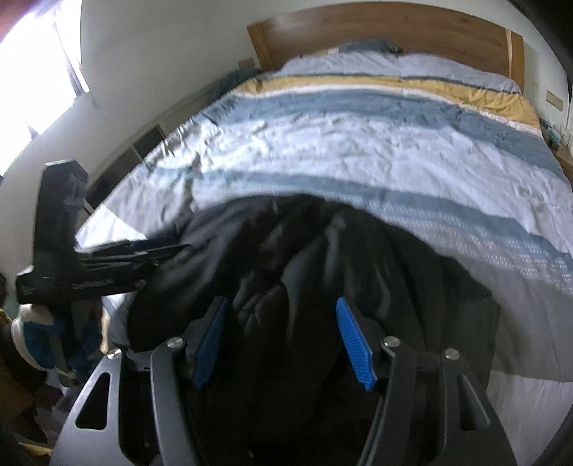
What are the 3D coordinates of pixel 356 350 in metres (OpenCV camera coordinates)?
(0.030, 0.046, 0.081)

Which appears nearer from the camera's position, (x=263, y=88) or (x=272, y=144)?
(x=272, y=144)

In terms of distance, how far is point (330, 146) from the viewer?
0.49 m

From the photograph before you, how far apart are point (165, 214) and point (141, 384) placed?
0.52 metres

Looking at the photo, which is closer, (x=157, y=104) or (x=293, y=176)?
(x=293, y=176)

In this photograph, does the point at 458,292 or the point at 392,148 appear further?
the point at 392,148

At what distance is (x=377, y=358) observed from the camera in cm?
6.5

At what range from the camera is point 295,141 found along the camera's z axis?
1.777 ft

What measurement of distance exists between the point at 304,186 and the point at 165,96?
156.7cm

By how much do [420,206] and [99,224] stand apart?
925mm

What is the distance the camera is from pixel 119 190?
0.66m

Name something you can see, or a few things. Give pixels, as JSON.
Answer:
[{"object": "jacket", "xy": [322, 269]}]

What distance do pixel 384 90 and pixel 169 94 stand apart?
1478 mm

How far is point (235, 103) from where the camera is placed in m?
0.97

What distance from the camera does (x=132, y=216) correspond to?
546mm

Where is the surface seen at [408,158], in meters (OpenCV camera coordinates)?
(0.272, -0.180, 0.399)

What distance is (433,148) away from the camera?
39.6 cm

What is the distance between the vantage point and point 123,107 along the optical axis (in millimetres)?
988
